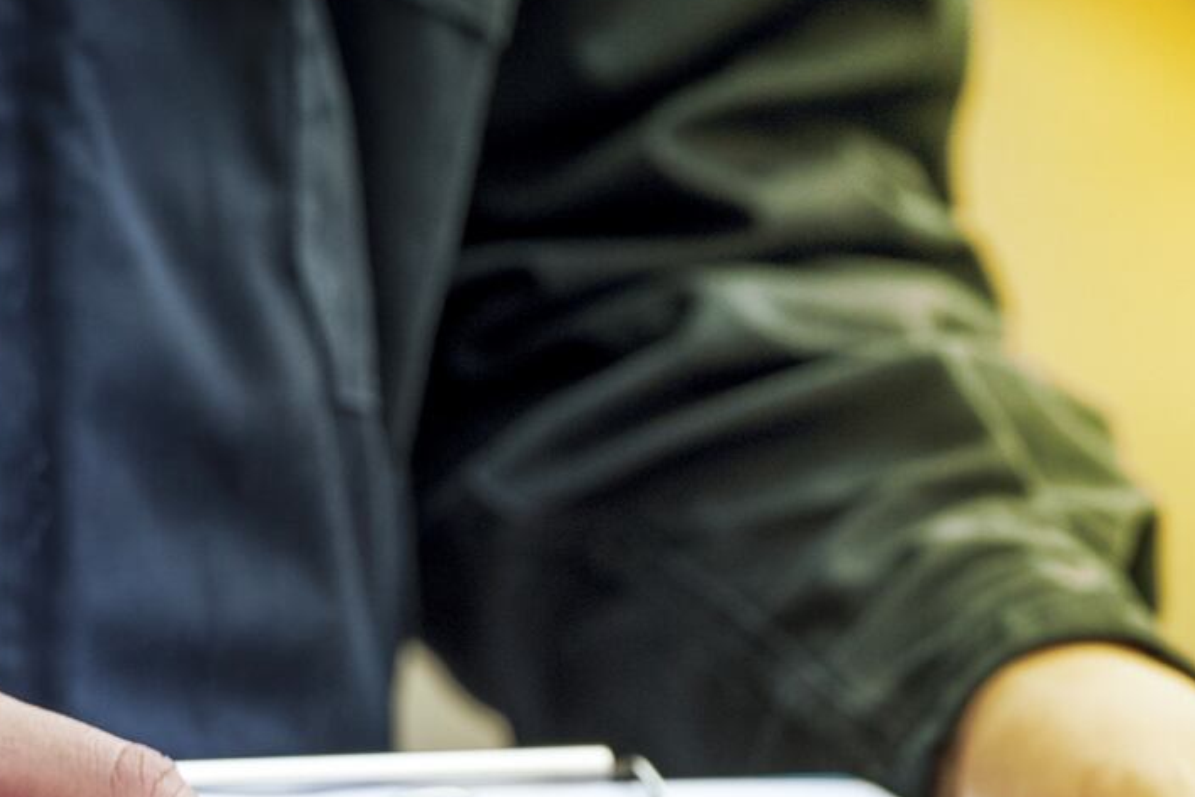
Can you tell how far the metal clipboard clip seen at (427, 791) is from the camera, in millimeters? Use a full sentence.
From where the picture was taken, the metal clipboard clip seen at (427, 791) is about 667 mm away.
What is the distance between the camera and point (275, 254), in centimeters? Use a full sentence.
Measured from the camera, point (275, 254) is 72.4 cm away.
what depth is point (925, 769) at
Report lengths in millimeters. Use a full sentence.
Point (925, 769) appears at a camera distance of 728 mm.
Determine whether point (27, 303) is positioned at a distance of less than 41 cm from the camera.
no
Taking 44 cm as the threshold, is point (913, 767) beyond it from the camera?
yes
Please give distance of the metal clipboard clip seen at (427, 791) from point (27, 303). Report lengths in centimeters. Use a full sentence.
The vector from the metal clipboard clip seen at (427, 791) to point (27, 303) has a length of 12.8 cm.
